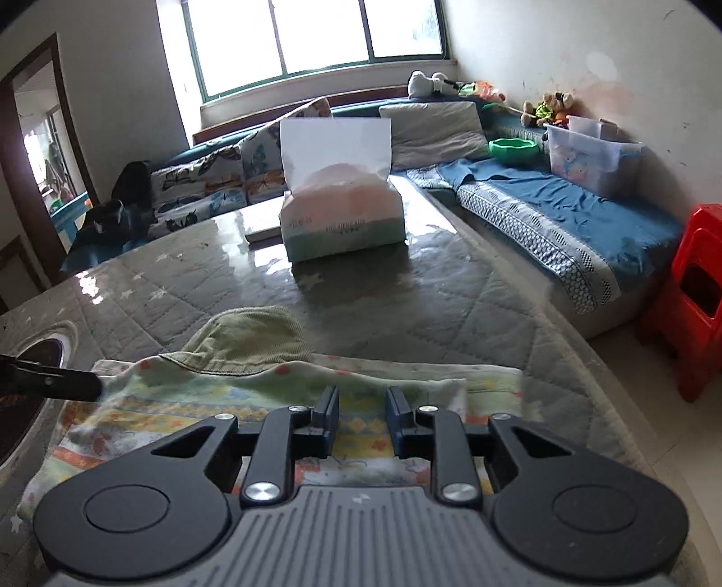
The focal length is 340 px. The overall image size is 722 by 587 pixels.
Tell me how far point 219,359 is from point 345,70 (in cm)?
266.1

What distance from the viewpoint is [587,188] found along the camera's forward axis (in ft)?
3.657

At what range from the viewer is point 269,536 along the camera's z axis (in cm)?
4.5

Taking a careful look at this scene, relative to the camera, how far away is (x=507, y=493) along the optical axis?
0.174 ft

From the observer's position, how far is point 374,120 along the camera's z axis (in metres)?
0.312

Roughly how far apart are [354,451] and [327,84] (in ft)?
8.811

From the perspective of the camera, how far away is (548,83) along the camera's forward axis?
1.329 m

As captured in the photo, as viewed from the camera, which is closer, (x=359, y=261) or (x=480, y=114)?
(x=359, y=261)

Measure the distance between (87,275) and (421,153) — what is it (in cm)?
164.7

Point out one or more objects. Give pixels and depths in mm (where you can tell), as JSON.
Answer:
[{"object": "pink-and-green tissue pack", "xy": [343, 221], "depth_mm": 307}, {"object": "grey quilted table", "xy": [474, 312], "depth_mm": 238}, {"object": "red plastic stool", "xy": [691, 298]}, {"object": "patterned garment", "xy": [190, 407], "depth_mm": 176}, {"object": "dark round inset", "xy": [43, 357]}]

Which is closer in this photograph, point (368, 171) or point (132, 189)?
point (368, 171)

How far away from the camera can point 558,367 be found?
0.184 metres

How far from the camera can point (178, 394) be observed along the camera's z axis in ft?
0.608

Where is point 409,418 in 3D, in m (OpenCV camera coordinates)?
(0.015, 0.032, 0.099)

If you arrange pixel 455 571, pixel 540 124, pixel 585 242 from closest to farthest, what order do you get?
pixel 455 571, pixel 585 242, pixel 540 124

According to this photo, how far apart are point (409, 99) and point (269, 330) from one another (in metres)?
2.042

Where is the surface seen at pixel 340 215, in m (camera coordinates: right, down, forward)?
(-0.019, -0.091, 0.305)

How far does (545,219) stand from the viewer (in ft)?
3.204
